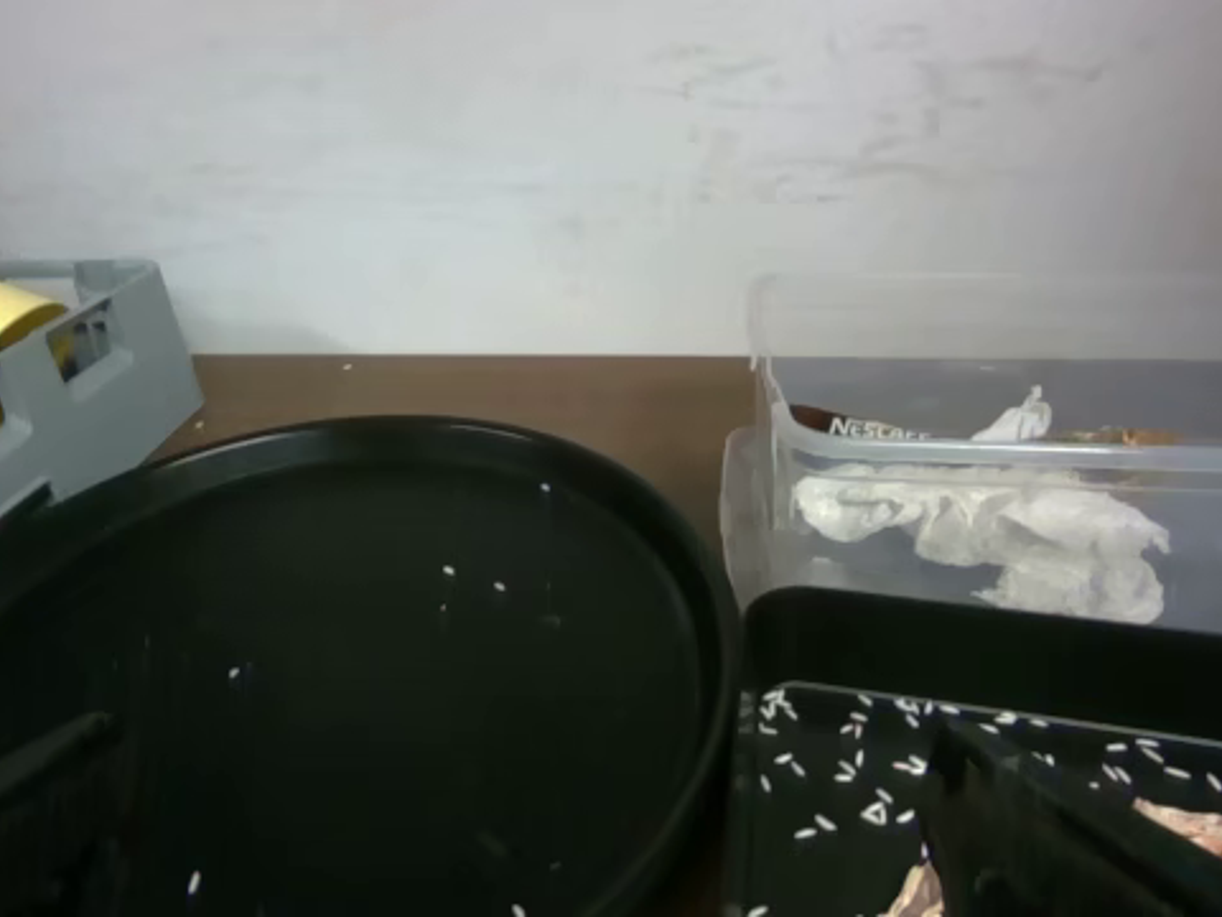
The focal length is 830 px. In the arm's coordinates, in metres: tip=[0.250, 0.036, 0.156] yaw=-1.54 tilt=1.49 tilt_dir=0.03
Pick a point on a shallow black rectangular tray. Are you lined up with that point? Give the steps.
Shallow black rectangular tray: pixel (1101, 683)
Going straight down, the gripper lands: below the picture
Offset right in the picture: about 0.196 m
Offset up in the picture: about 0.150 m
Picture right, in the arm's axes = (cos(yaw), sin(yaw)) = (cos(-1.54), sin(-1.54)) = (0.031, -1.000)
Picture up, in the arm's axes = (-sin(yaw), cos(yaw)) = (1.000, 0.031)
Move = offset right * picture right + offset up * picture up = 0.196 * (0.031, -1.000) + 0.150 * (1.000, 0.031) = (0.156, -0.191) m
Goal = tip + move = (0.250, 0.036) + (0.156, -0.191) = (0.406, -0.155) m
Length of the move = sqrt(0.156^2 + (-0.191)^2) = 0.247 m
Lined up (within 0.02 m)? 0.247 >= 0.02, so no
